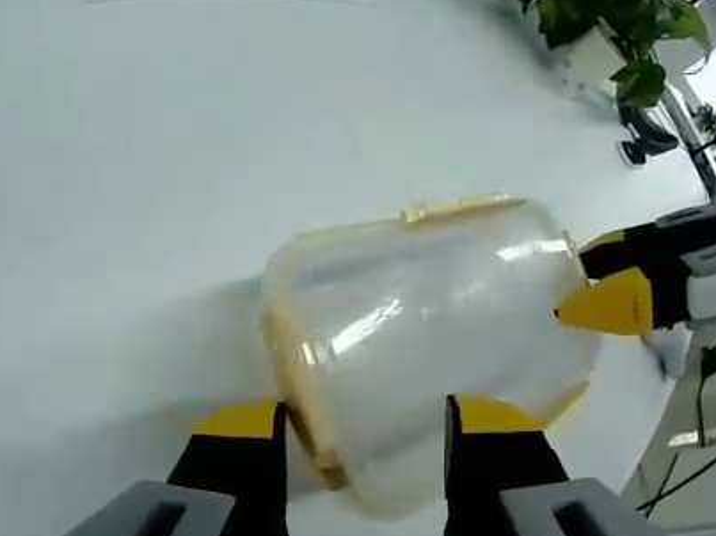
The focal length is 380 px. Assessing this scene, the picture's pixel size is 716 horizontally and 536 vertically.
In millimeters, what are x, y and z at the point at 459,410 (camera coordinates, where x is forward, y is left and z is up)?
(104, -29, -43)

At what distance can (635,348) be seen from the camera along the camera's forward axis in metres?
0.333

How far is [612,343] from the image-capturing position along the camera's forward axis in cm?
31.3

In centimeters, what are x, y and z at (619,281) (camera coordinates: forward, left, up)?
(14.4, -12.0, -0.9)

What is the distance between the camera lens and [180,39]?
0.204 meters

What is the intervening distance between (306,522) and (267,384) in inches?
2.98

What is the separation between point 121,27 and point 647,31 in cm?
60.5

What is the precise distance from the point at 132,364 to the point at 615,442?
39.4cm

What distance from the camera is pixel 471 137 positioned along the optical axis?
0.302 meters

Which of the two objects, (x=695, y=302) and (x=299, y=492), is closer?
(x=695, y=302)

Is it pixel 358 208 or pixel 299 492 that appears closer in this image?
pixel 299 492

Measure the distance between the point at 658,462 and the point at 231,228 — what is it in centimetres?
254.6

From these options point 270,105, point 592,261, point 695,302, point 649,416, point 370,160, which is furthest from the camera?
point 649,416

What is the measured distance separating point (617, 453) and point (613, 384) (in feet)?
0.243

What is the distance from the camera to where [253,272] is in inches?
7.33

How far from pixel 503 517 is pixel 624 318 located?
132 mm

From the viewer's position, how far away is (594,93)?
1.769 ft

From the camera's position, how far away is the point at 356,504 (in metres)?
0.169

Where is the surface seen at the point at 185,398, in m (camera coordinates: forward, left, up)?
(0.153, 0.079, -0.061)

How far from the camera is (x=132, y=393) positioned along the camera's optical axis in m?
0.142

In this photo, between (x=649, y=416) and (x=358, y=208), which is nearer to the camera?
(x=358, y=208)

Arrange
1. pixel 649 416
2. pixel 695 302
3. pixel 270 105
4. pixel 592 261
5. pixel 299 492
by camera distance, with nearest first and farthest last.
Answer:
pixel 695 302, pixel 299 492, pixel 592 261, pixel 270 105, pixel 649 416

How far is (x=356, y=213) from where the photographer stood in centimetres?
22.4
